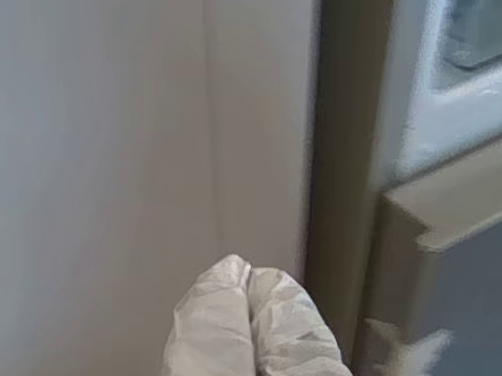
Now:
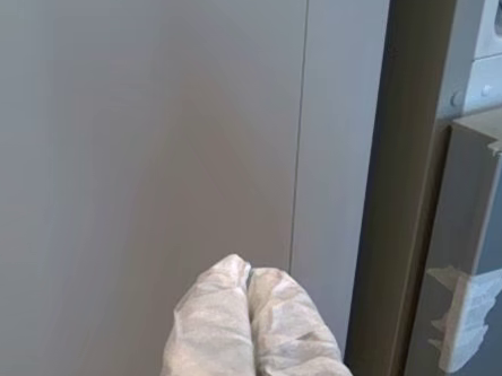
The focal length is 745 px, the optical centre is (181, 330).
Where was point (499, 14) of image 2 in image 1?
[437, 70]
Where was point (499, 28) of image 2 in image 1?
[438, 84]
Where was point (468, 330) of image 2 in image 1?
out of view
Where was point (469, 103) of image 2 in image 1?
[406, 167]
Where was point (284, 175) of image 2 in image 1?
[207, 267]
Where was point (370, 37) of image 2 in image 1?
[288, 128]
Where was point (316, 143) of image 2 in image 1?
[239, 232]
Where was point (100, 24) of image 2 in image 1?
out of view
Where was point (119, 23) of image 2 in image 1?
out of view
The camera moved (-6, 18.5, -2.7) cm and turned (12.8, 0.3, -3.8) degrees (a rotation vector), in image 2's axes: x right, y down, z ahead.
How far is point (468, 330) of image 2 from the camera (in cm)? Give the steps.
Match in image 1: out of view, so can't triangulate
Estimated depth ≈ 59.6 cm
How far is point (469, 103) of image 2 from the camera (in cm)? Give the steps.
Match in image 1: (406, 167)
Lens distortion: small
With the camera's turn undone = (406, 167) rotated by (-12.8, -0.3, 3.8) degrees = (402, 351)
Parallax in y = 351 − 103 = 248 px
Pixels from centre = 351 − 330 = 21 px
Depth = (focal length × move down − pixels from centre × move ahead) ÷ parallax = (745 × 18.5 − 21 × (-2.7)) ÷ 248 = (13782.5 − (-56.7)) ÷ 248 = 13839.2 ÷ 248 = 55.8 cm
